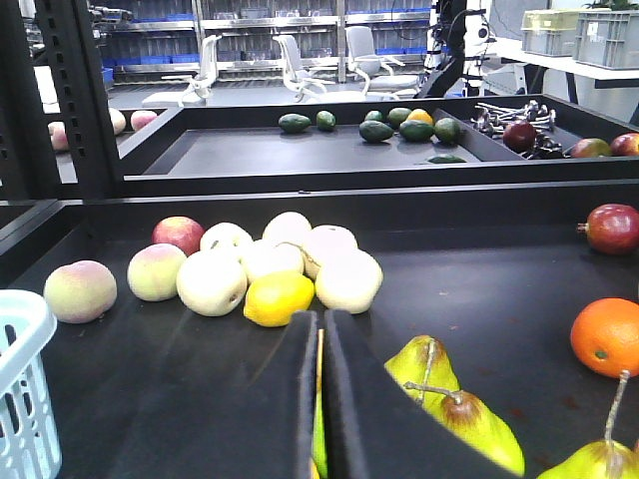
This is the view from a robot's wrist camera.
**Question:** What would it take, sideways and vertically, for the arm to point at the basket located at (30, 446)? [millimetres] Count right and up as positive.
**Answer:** [-209, -213]

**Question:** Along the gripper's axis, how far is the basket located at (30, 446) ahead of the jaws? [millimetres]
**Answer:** 184

